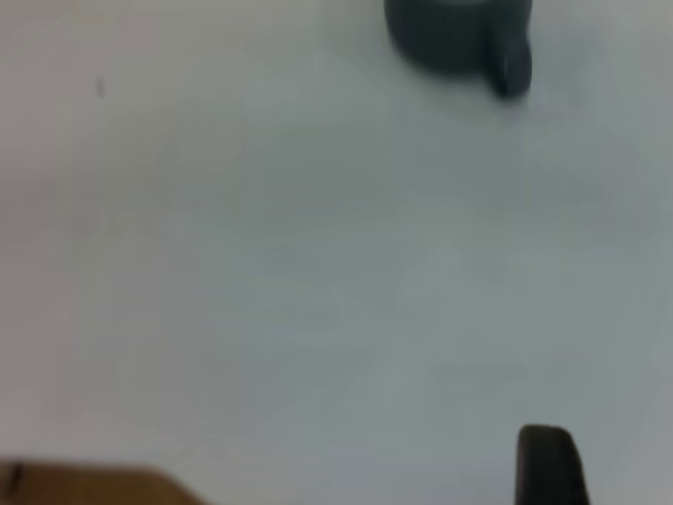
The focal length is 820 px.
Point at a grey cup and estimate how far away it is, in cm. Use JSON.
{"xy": [458, 6], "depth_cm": 45.9}
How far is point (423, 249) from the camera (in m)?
0.51
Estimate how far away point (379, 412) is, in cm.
47.5
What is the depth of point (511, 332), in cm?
49.2
